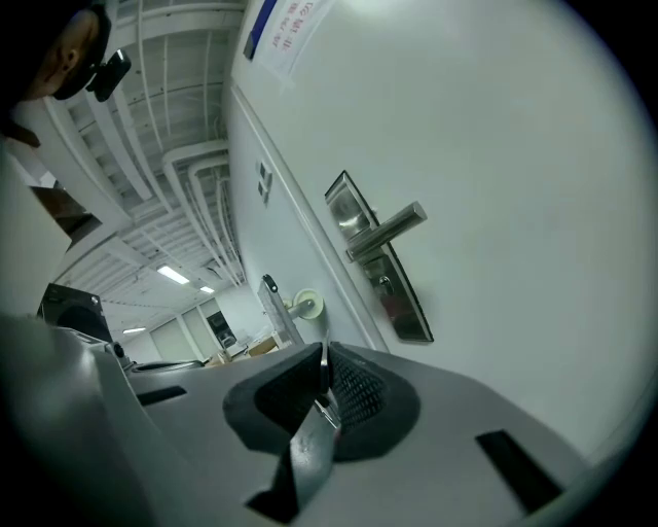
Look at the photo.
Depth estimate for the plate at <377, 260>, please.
The camera is 9.9 inches from the plate at <377, 260>.

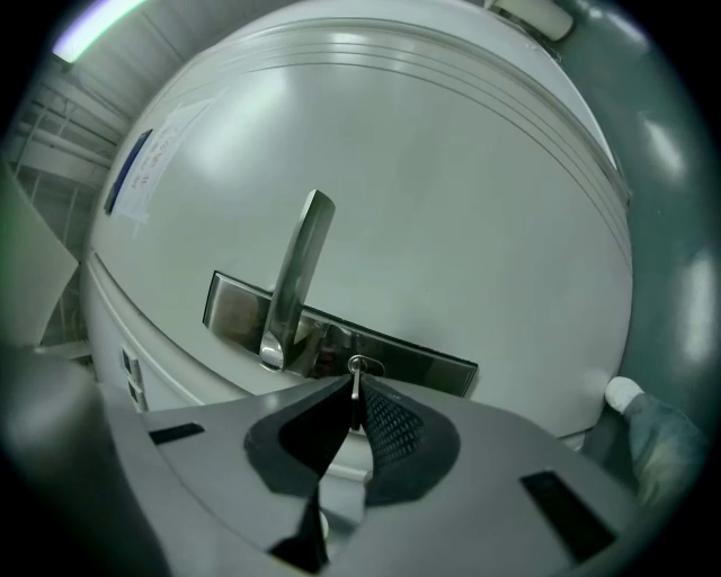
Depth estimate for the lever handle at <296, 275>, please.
The camera is 4.1 inches from the lever handle at <296, 275>.

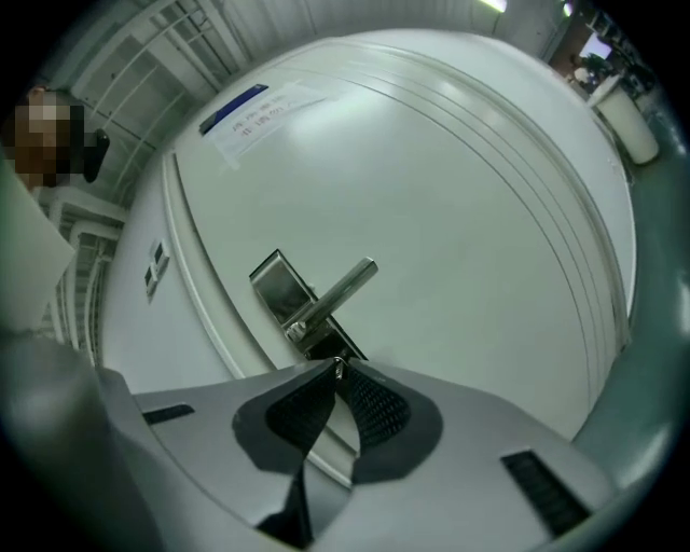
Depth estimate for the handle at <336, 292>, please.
The camera is 6.7 inches from the handle at <336, 292>.

